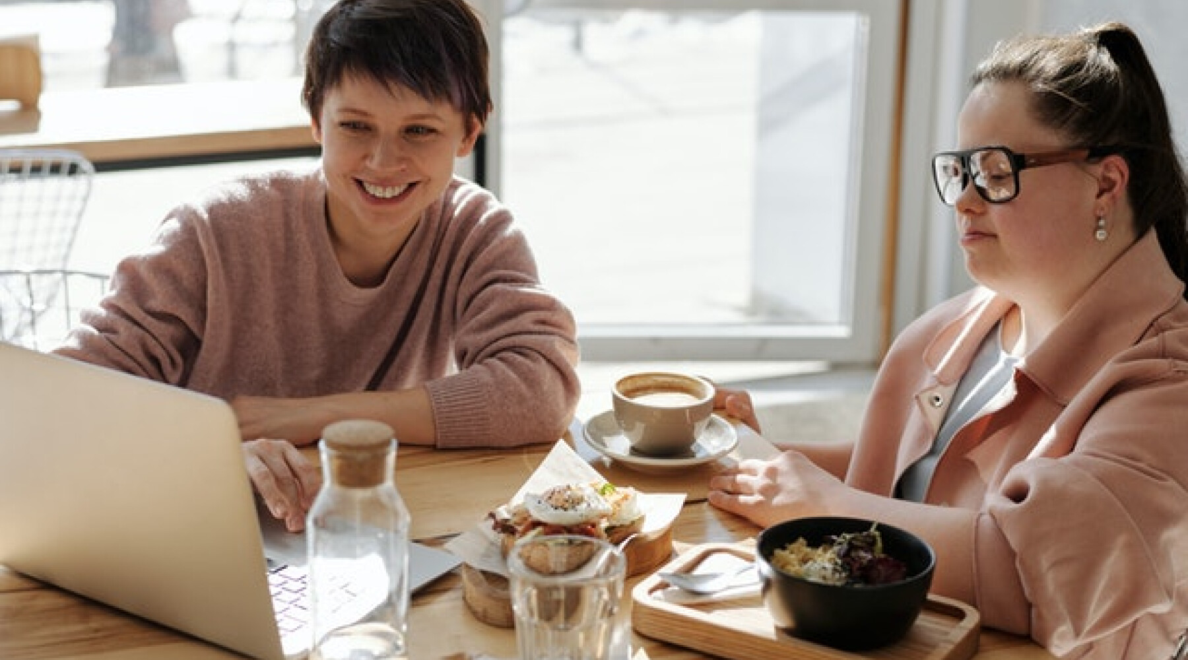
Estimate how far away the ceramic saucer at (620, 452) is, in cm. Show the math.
Opposite edges: (580, 434), (738, 441)
True span across the line of sight ≈ 17.3 cm
Span in the image = √((738 − 580)² + (441 − 434)²) = 158 px
Focal length ≈ 1550 px
Distance from the camera = focal length × true span / span in the image = 1550 × 17.3 / 158 = 169.7 cm
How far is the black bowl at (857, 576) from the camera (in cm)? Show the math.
Opposite edges: (758, 561), (935, 561)
True span across the line of sight ≈ 13.7 cm
Span in the image = 935 − 758 = 177 px
Distance from the camera = focal length × true span / span in the image = 1550 × 13.7 / 177 = 120.0 cm
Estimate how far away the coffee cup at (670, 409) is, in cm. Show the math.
Opposite edges: (612, 409), (713, 409)
True span across the line of sight ≈ 10.8 cm
Span in the image = 713 − 612 = 101 px
Distance from the camera = focal length × true span / span in the image = 1550 × 10.8 / 101 = 165.7 cm
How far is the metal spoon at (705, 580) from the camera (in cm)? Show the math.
Opposite edges: (662, 580), (759, 570)
True span across the line of sight ≈ 8.3 cm
Span in the image = √((759 − 662)² + (580 − 570)²) = 98 px
Distance from the camera = focal length × true span / span in the image = 1550 × 8.3 / 98 = 131.3 cm
